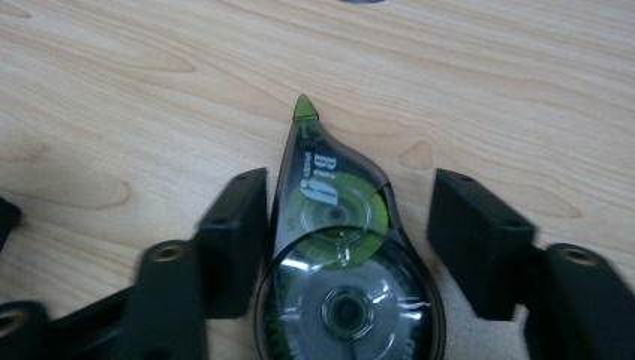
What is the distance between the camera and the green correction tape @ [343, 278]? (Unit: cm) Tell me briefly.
Its depth is about 9 centimetres.
